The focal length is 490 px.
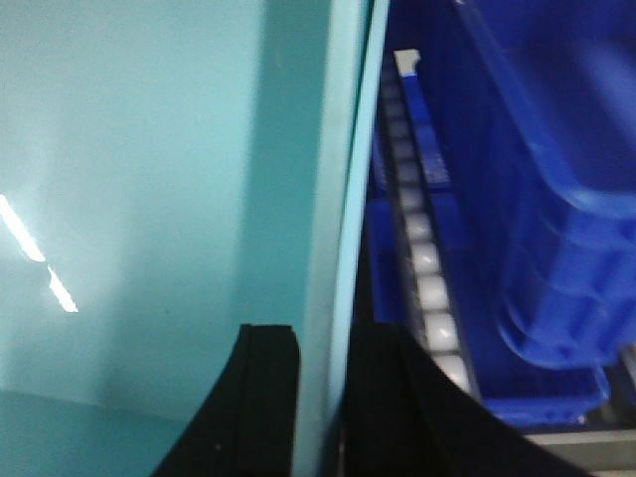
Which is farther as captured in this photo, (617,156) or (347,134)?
(617,156)

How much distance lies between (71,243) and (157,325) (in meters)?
0.053

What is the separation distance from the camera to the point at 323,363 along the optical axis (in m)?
0.100

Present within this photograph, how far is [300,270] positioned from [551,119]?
43.5 cm

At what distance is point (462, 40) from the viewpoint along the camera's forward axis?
1.361ft

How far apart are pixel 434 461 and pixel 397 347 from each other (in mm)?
33

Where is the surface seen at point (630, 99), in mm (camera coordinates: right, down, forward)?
(341, -135, 541)

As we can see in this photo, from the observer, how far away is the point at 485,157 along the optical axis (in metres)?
0.388

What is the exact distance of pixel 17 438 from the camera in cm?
21.1

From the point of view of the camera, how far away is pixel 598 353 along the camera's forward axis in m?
0.358

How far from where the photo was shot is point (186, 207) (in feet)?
0.738

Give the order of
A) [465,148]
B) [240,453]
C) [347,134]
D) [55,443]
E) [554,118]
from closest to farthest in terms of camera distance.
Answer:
[240,453]
[347,134]
[55,443]
[465,148]
[554,118]

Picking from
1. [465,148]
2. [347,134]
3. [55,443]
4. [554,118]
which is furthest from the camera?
[554,118]

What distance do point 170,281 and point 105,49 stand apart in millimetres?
106

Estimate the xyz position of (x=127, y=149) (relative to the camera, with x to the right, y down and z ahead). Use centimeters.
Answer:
(-8.4, -3.3, 22.0)

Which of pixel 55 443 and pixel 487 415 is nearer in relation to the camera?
pixel 487 415

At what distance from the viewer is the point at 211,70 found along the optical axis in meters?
0.223

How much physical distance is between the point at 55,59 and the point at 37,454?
16.9 centimetres

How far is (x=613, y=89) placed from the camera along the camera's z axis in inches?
22.13

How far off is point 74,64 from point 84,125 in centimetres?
2.7

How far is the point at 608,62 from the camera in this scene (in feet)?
1.925

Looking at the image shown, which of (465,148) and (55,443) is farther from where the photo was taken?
(465,148)

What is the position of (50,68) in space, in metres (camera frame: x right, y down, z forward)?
(-0.115, -0.067, 0.215)
